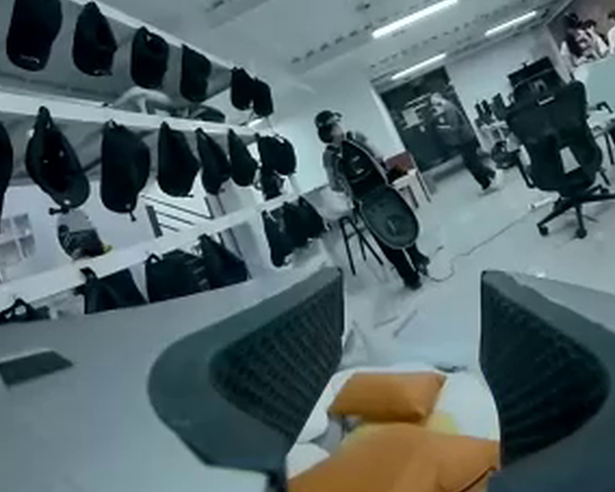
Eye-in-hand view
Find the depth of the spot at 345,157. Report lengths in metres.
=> 2.287 m
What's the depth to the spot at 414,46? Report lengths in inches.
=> 157.4 in
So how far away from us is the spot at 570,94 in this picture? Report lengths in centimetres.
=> 128.7 cm
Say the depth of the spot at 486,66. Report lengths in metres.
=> 3.832 m
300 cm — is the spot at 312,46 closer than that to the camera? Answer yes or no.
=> no
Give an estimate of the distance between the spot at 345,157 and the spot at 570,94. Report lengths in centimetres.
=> 154.8 cm
